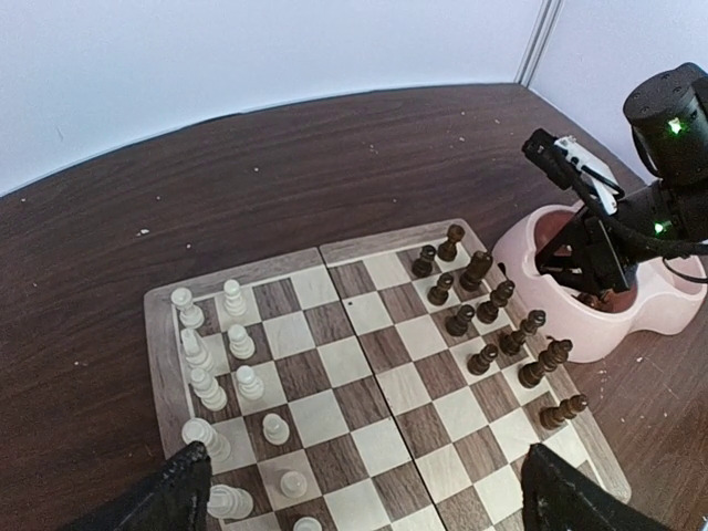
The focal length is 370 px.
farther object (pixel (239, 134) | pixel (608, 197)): Pixel (239, 134).
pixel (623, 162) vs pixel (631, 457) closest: Pixel (631, 457).
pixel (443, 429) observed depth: 22 centimeters.
